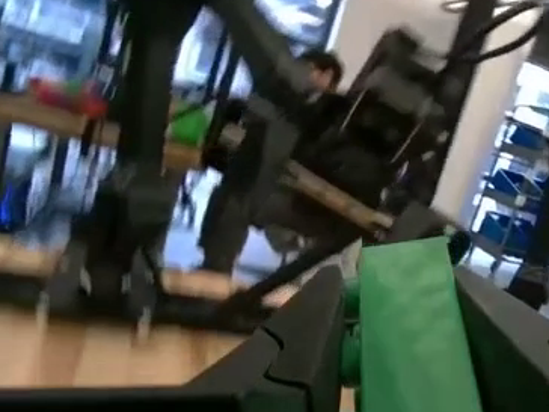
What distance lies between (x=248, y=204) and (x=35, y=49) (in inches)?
165.49

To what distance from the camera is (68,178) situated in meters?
2.866

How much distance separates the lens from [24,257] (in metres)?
0.704

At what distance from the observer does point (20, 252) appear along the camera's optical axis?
0.722 m

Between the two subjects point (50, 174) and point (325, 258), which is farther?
point (50, 174)

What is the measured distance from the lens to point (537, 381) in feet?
0.187

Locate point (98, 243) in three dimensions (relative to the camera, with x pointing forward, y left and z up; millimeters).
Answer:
(593, 196, -43)

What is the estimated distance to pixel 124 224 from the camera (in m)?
0.575

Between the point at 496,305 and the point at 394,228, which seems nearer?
the point at 496,305

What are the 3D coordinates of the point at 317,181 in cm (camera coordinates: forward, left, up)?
(32.3, -2.9, 1.6)

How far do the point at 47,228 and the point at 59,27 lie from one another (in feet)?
6.715

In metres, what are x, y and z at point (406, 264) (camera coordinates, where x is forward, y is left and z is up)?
(0.095, -0.027, -0.012)

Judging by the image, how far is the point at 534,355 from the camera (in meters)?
0.061

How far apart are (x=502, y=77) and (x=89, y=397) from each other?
4.675m

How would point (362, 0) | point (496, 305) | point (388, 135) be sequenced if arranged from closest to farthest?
point (496, 305) → point (388, 135) → point (362, 0)

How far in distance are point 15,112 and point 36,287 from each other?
4.361ft

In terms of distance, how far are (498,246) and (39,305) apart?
14.409 feet

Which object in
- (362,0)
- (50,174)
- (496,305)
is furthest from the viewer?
(362,0)

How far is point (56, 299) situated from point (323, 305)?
22.64 inches

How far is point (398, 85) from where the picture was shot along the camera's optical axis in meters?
0.322

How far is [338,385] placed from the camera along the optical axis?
3.37 inches

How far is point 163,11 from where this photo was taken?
1.785ft

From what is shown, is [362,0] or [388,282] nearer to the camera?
[388,282]
